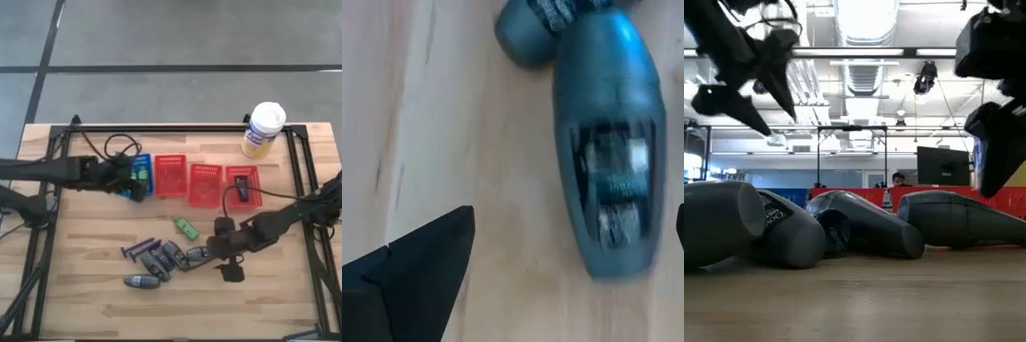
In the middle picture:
### How would the gripper need to translate, in its own coordinates, for its tips to touch the dark grey tube at (608, 163), in meters? Roughly is fine.
right 0.01, up 0.02, forward 0.01

